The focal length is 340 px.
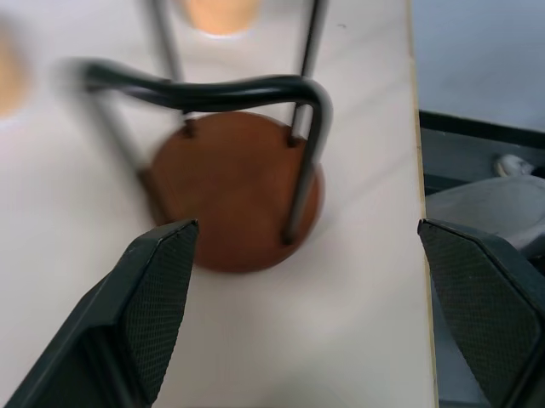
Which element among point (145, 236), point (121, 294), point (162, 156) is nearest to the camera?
point (121, 294)

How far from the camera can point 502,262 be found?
0.228ft

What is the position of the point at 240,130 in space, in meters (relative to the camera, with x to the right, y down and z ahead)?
(-0.021, -0.049, 0.220)

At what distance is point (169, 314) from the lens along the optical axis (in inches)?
3.06

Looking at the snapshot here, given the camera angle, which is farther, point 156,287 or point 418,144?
point 418,144

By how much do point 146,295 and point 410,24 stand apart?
1.001 ft

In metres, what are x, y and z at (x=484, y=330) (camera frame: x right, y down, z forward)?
(0.046, 0.027, 0.072)

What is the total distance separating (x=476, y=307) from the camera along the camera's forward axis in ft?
0.244

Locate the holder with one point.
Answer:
[234,191]

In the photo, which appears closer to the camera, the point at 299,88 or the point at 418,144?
the point at 299,88

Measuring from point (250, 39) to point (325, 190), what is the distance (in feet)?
0.462

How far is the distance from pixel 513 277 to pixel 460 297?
1.8cm

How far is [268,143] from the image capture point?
0.712 ft

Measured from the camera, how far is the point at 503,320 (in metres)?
0.066

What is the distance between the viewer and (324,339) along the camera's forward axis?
177 millimetres

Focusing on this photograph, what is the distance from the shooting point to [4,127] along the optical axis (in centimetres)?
21.5

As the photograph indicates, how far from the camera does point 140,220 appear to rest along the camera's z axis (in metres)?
0.198
